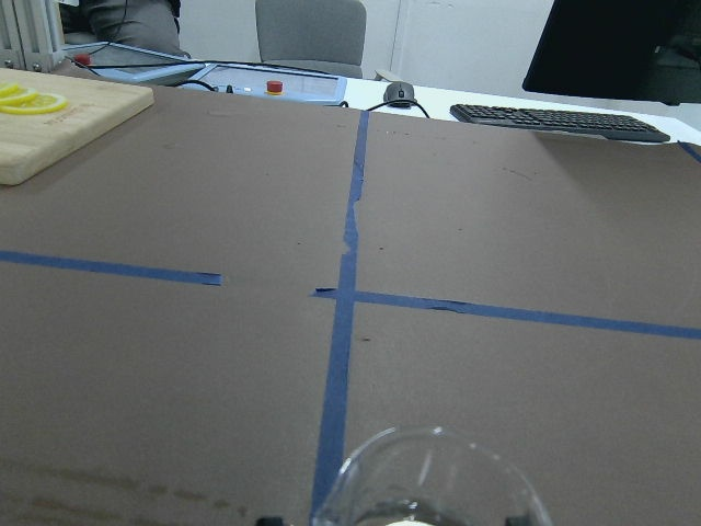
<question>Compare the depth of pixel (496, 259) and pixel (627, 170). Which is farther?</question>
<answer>pixel (627, 170)</answer>
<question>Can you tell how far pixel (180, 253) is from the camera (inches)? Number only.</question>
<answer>12.0</answer>
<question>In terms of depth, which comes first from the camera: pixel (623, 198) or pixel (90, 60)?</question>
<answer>pixel (623, 198)</answer>
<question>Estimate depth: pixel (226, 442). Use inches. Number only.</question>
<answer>7.7</answer>
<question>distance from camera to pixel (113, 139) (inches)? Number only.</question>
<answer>17.8</answer>
